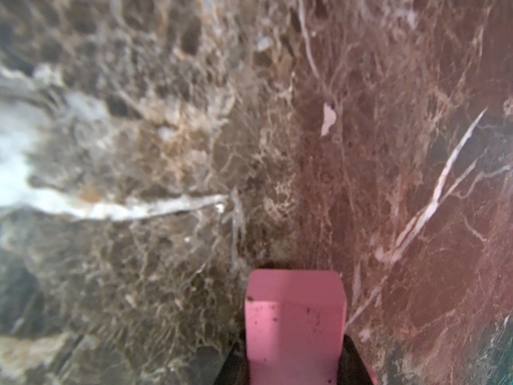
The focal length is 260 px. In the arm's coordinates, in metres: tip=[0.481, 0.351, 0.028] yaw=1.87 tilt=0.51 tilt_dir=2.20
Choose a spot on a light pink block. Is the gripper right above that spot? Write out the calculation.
Light pink block: pixel (294, 313)
Spot straight below the gripper: (290, 347)
Offset right in the image ≈ -0.006 m
Offset up in the image ≈ 0.027 m
Image right, in the arm's axes = (cos(yaw), sin(yaw)) = (cos(1.87), sin(1.87)) = (-0.295, 0.956)
Image up, in the arm's axes = (-sin(yaw), cos(yaw)) = (-0.956, -0.295)
Move = offset right × image right + offset up × image up = -0.006 × (-0.295, 0.956) + 0.027 × (-0.956, -0.295) = (-0.024, -0.014) m
Goal = tip + move = (0.481, 0.351) + (-0.024, -0.014) = (0.457, 0.337) m
Length of the move = √((-0.024)² + (-0.014)²) = 0.028 m
Lined up (within 0.02 m)? 0.028 ≥ 0.02, so no
